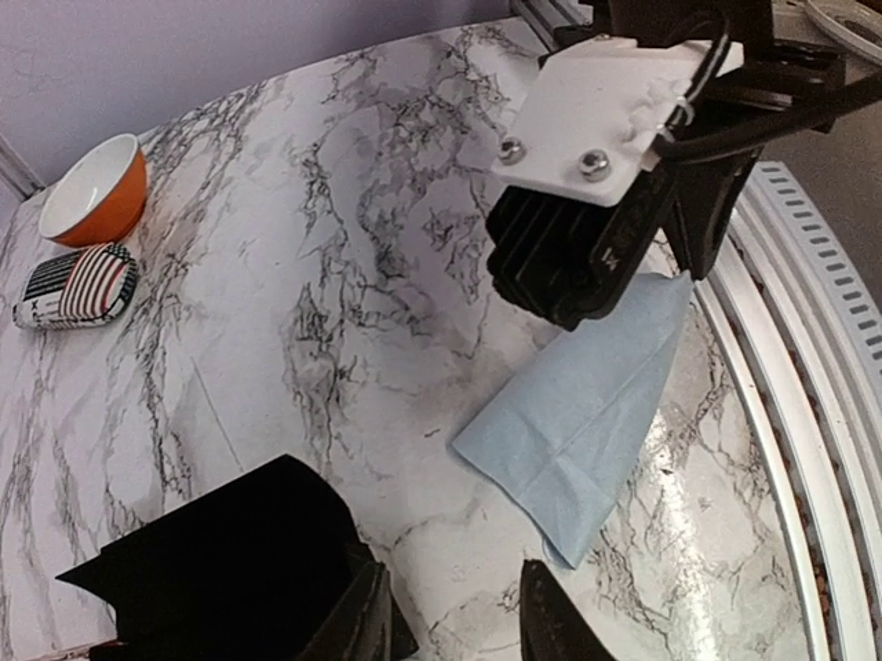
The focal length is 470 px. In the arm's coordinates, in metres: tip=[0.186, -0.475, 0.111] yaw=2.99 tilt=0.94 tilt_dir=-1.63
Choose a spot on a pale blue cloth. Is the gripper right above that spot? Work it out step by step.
Pale blue cloth: at (558, 437)
Going straight down, the gripper lands at: (485, 578)
Gap right in the image ≈ 0.035 m
Gap up in the image ≈ 0.060 m
Image right, in the arm's axes = (cos(yaw), sin(yaw)) = (cos(2.99), sin(2.99)) = (-0.989, 0.151)
Image up, in the arm's axes = (-sin(yaw), cos(yaw)) = (-0.151, -0.989)
Move = gap right · image right + gap up · image up = 0.035 · (-0.989, 0.151) + 0.060 · (-0.151, -0.989) = (-0.044, -0.054) m
New position = tip + move = (0.186, -0.475) + (-0.044, -0.054) = (0.142, -0.529) m
Distance to move = √((-0.044)² + (-0.054)²) = 0.070 m
Lined up (within 0.02 m)? 0.070 ≥ 0.02, so no
